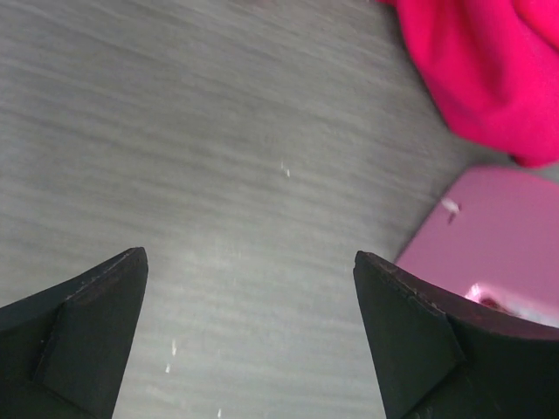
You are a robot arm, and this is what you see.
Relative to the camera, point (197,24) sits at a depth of 21.9 cm.
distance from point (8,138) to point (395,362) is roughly 22.7 cm
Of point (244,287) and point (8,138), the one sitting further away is point (244,287).
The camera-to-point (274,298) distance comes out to 27.0 cm.
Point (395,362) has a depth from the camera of 11.0 cm.
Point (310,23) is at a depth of 23.6 cm.
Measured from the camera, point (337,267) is 27.8 cm away.
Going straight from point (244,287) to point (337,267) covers 7.0 cm.
